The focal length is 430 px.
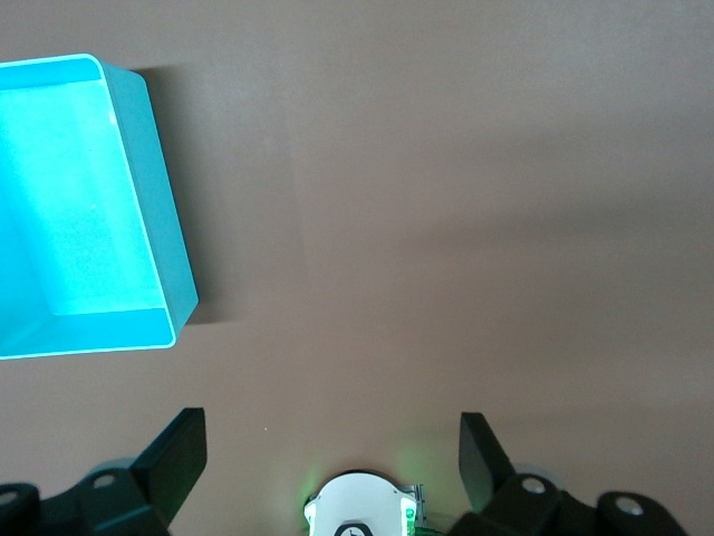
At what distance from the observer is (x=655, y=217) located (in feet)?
1.782

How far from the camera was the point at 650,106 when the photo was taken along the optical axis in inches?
19.62

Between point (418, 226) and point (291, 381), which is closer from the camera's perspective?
point (418, 226)

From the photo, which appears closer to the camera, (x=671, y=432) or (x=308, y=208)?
(x=308, y=208)

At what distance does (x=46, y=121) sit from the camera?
52.6 cm

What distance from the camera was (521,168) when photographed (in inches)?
20.75

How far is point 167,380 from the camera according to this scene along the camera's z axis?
65.3 cm

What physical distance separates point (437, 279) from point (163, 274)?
1.127 ft

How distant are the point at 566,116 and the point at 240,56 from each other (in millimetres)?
386

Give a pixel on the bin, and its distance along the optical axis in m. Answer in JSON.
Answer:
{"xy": [135, 168], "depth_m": 0.465}

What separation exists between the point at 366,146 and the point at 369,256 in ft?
0.459

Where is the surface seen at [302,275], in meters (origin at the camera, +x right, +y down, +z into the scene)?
(-0.078, 0.003, 0.586)

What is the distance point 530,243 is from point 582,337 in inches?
6.51

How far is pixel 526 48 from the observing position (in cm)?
48.1

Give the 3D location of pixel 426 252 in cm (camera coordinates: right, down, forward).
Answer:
(8.7, -2.6, 56.9)

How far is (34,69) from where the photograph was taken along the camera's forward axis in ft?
1.423

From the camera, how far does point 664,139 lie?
1.674 ft

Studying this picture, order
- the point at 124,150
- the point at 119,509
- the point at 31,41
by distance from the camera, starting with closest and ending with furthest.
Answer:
the point at 119,509 < the point at 124,150 < the point at 31,41
